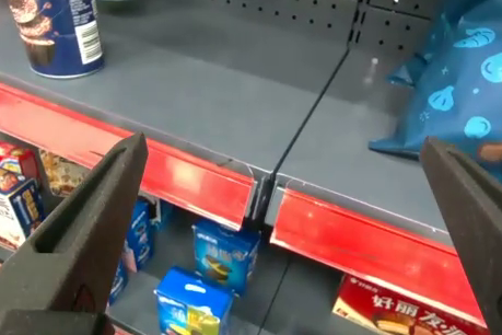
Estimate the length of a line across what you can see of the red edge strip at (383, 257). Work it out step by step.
Physical size ≈ 3.6 cm
Edges: (376, 276), (394, 228)
Apparent size = √((394 - 376)² + (276 - 228)²) = 51 px
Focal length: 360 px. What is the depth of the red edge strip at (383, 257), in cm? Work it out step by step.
Depth = focal length × physical size / apparent size = 360 × 3.6 / 51 = 25.4 cm
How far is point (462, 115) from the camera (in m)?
0.254
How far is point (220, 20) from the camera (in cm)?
48.3
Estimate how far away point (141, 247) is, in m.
0.619
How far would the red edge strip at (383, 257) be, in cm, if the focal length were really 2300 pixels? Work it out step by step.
Depth = focal length × physical size / apparent size = 2300 × 3.6 / 51 = 162.4 cm
